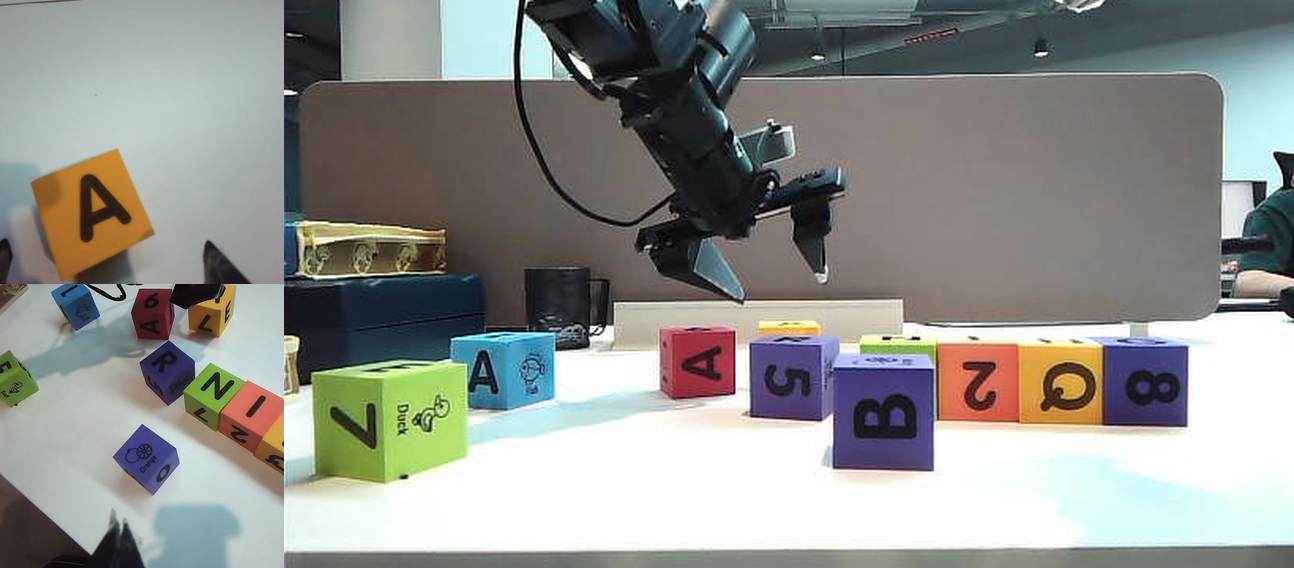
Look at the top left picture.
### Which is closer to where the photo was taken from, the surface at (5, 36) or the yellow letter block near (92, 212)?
the yellow letter block near (92, 212)

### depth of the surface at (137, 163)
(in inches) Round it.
8 in

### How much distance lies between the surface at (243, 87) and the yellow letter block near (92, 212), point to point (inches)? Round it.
7 in

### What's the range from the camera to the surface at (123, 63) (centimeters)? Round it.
23 cm

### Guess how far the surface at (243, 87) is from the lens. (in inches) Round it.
10 in

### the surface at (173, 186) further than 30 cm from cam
no

